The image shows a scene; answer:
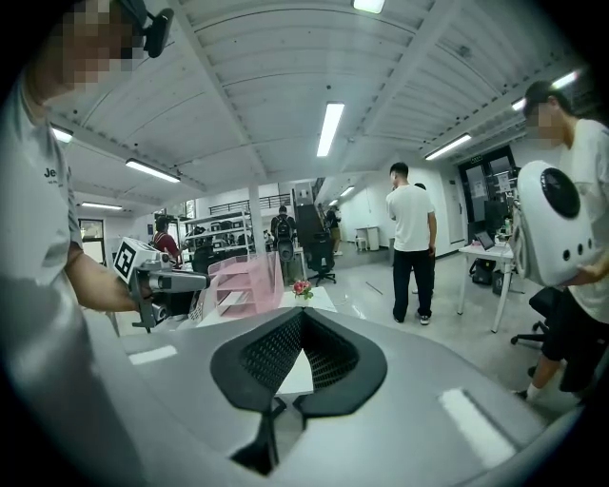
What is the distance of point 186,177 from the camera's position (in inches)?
109.30

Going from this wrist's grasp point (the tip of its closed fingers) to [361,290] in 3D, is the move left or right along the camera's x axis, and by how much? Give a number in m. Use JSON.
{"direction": "right", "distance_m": 0.986}

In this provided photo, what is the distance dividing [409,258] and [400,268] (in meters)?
0.149

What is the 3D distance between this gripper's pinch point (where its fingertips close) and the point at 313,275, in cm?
335.2

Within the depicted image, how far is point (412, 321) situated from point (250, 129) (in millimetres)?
3496

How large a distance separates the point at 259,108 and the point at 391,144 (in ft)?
9.147

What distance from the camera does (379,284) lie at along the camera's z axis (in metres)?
2.437

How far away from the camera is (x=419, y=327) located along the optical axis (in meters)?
1.186

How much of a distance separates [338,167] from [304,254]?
8.330 feet

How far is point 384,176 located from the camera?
355.4 centimetres

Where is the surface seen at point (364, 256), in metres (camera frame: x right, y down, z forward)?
(1.673, 0.492, 3.870)

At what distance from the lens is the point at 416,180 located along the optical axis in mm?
2864

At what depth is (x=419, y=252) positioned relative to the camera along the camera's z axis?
1.238 m

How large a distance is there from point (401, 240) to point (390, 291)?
1.229m

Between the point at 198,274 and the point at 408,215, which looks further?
the point at 408,215

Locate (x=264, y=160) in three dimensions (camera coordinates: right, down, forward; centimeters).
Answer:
(-93.8, -178.7, 297.6)

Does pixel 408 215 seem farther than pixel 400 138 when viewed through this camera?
No

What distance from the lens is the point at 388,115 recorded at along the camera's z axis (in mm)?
1751

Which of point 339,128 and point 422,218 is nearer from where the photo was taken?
point 422,218

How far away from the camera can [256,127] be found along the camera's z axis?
74.77 inches

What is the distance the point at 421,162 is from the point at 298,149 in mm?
3127

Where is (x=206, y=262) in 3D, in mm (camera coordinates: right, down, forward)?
(-1313, 320, 1676)

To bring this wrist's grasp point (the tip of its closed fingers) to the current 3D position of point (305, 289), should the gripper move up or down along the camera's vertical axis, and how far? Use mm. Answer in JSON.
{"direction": "down", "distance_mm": 199}

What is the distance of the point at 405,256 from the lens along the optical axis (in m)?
1.322

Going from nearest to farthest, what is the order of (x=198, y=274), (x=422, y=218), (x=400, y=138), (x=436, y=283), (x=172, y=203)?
1. (x=198, y=274)
2. (x=422, y=218)
3. (x=436, y=283)
4. (x=400, y=138)
5. (x=172, y=203)

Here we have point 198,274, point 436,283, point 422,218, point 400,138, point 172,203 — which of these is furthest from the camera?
point 172,203

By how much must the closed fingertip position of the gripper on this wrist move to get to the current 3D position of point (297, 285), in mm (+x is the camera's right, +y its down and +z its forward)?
(-34, 184, 600)
